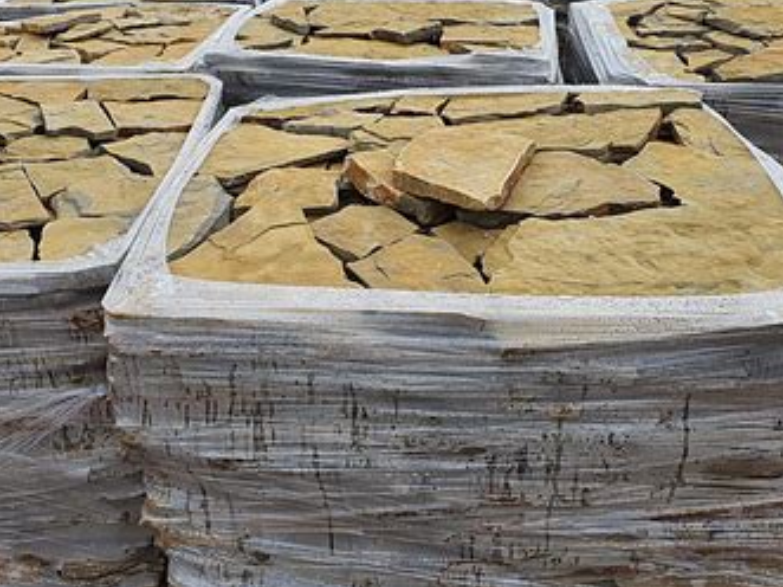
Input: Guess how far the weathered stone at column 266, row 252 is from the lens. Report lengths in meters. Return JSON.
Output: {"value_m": 1.92}
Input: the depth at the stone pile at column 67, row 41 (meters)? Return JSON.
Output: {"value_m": 3.14}
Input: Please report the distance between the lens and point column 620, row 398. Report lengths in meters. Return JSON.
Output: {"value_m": 1.74}
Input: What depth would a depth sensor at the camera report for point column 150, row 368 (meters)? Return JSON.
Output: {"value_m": 1.78}
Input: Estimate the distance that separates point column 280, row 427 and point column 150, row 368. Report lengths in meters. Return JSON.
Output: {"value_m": 0.23}
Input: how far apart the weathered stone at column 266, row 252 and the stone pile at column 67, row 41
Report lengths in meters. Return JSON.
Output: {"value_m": 1.51}
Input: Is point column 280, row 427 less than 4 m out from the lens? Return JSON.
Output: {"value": true}
